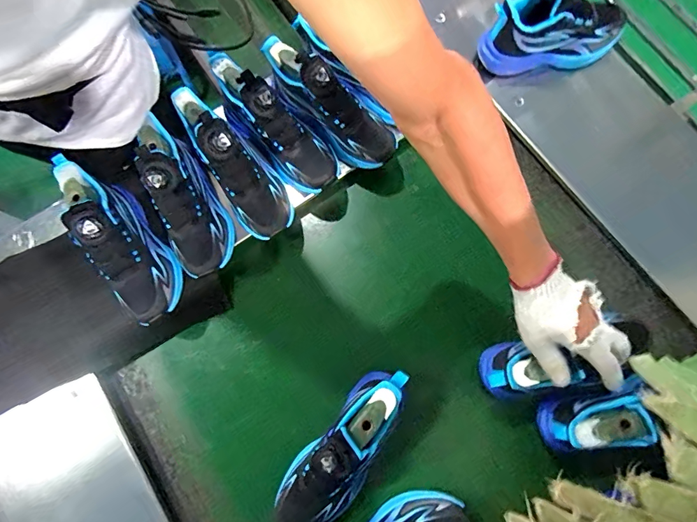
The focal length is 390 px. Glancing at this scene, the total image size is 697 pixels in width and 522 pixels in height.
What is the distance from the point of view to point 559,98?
0.699 metres

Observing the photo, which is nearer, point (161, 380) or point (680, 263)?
point (161, 380)

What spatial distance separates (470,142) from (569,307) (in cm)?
22.3

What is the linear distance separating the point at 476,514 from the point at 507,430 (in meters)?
0.120

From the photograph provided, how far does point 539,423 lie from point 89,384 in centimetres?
65.3

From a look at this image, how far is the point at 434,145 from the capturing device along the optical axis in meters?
0.374

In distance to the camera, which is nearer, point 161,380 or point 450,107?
point 450,107

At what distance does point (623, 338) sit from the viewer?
46.5cm

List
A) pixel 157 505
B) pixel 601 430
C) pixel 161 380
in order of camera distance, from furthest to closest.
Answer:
pixel 161 380 → pixel 157 505 → pixel 601 430

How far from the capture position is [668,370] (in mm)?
516

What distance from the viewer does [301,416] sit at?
0.606 meters

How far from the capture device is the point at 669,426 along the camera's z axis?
0.440 meters

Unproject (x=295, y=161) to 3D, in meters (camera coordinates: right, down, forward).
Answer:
(-0.081, -0.152, 0.600)

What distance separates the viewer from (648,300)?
605 mm

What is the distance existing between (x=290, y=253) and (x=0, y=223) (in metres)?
0.946

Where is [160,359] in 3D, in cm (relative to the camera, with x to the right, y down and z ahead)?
(-29.5, 15.5, 61.8)

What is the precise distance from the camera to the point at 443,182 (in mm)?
412

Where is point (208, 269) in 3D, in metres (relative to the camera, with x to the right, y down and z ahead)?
(-0.205, 0.013, 0.576)

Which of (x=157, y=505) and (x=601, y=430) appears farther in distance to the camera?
(x=157, y=505)

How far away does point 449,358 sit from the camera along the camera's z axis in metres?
0.617

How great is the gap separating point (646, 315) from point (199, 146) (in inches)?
28.18

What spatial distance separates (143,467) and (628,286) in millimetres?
777

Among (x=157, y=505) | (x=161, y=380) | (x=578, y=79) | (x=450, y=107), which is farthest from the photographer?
(x=578, y=79)
